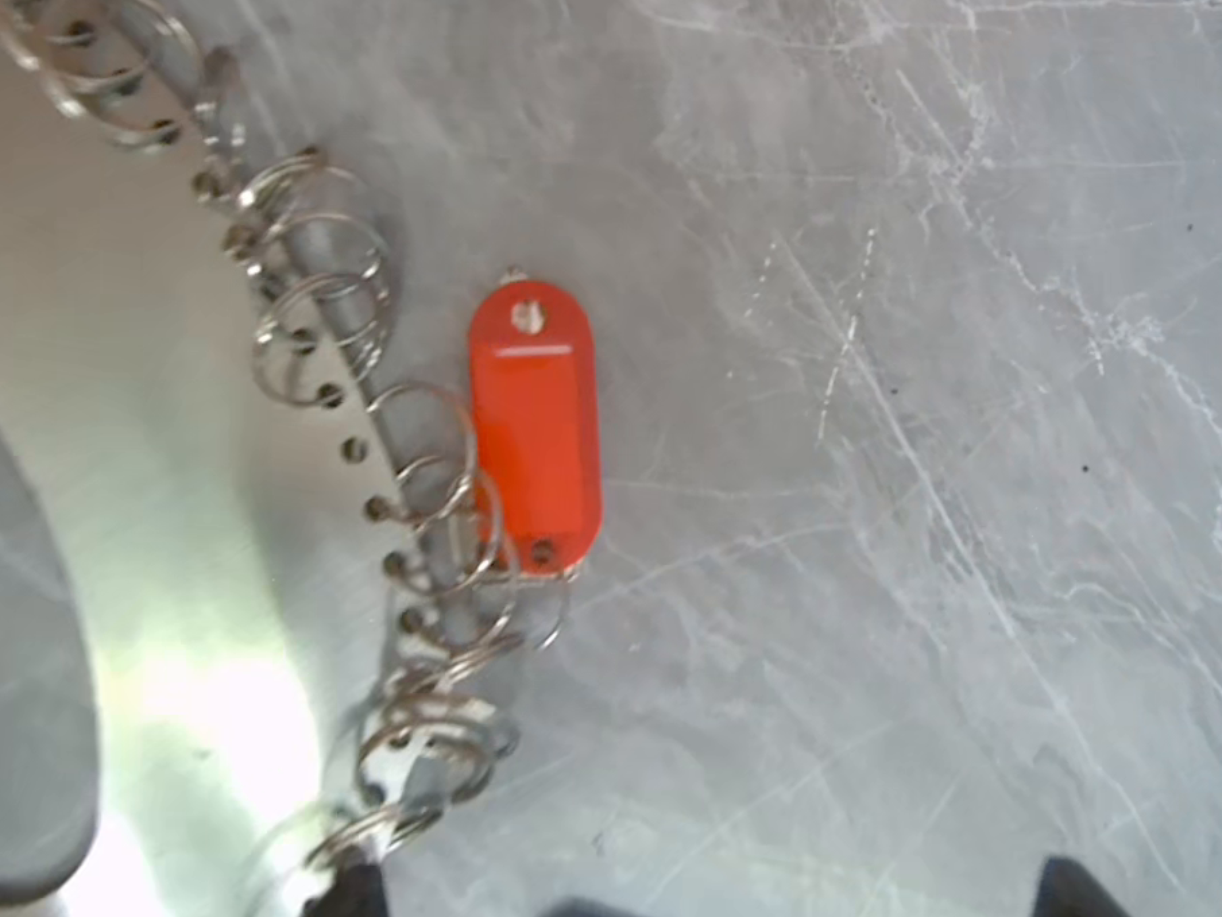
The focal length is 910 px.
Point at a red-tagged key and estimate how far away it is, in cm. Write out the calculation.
Pixel: (526, 331)
Endpoints: (477, 428), (596, 422)
Size in the image = √((596 − 477)² + (428 − 422)²) = 119 px
Real size ≈ 2.1 cm
Distance = focal length × real size / size in the image = 910 × 2.1 / 119 = 16.1 cm
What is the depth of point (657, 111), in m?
0.172
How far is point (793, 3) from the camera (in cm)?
17.9
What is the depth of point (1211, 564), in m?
0.197
